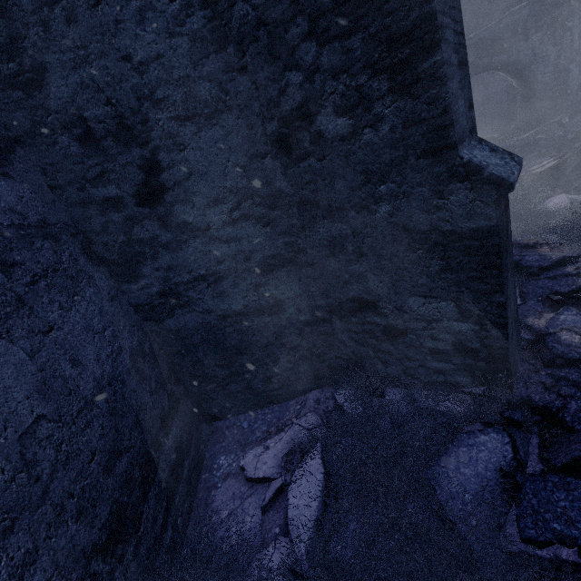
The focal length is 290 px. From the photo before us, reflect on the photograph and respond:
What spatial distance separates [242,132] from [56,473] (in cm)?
285

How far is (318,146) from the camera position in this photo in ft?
7.40

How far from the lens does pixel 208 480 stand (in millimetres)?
3193

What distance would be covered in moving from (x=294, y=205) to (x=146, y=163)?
4.51 feet

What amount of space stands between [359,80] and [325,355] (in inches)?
106

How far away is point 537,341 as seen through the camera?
2.80 m

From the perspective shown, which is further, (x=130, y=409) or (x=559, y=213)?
(x=559, y=213)

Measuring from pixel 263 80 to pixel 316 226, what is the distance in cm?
119

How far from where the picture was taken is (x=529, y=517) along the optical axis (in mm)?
1700

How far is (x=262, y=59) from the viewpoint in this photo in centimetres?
215

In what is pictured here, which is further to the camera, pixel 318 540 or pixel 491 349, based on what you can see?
pixel 491 349

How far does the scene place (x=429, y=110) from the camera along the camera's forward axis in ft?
5.77

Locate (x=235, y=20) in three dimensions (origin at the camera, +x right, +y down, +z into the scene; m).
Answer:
(-0.40, -1.97, 2.12)

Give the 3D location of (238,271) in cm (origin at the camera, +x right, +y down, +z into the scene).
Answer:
(-55, -20, 305)

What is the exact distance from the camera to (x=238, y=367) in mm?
3566

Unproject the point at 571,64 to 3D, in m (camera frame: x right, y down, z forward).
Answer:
(9.91, -7.99, 10.25)

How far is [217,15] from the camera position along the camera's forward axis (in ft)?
7.12

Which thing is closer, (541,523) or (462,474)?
(541,523)

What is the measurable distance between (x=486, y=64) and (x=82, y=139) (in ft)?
44.4

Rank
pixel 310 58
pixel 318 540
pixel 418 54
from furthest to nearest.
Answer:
pixel 318 540
pixel 310 58
pixel 418 54

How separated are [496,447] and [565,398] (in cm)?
69

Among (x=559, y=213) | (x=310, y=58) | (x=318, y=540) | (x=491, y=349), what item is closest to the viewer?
(x=310, y=58)

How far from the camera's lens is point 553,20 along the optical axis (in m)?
9.79
